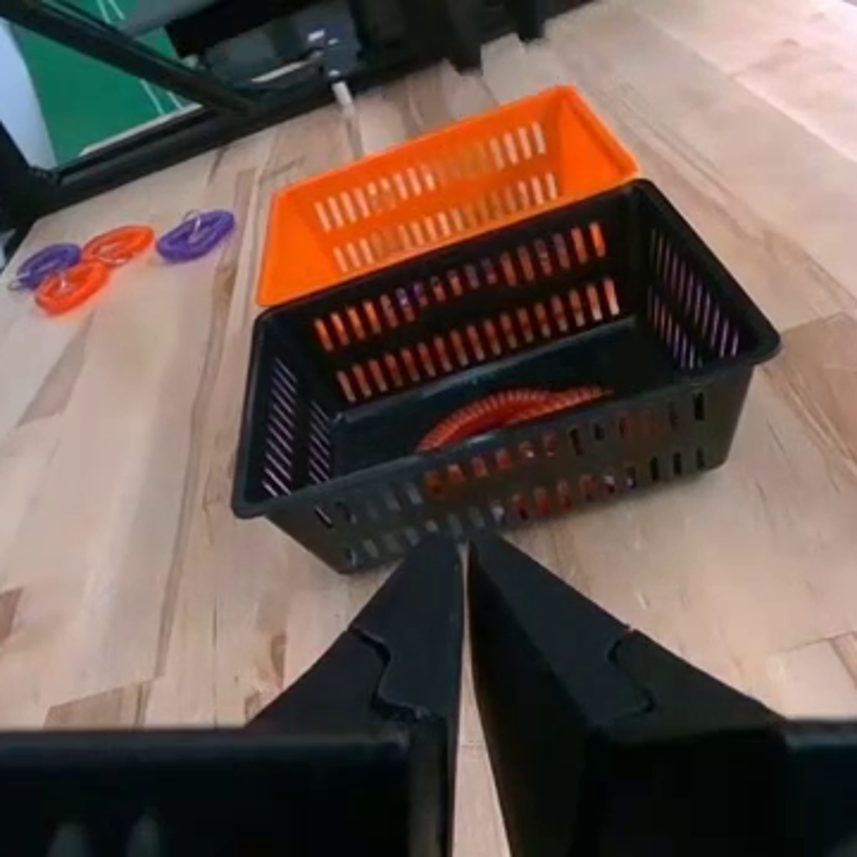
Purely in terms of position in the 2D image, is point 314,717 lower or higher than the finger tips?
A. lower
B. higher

A

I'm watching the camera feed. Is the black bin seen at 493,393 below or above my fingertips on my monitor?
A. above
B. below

A

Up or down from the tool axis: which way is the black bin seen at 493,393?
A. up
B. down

B

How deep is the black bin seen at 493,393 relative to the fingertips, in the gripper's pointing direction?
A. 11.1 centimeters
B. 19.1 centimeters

B

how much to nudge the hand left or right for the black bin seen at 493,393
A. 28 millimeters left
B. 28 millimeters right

B

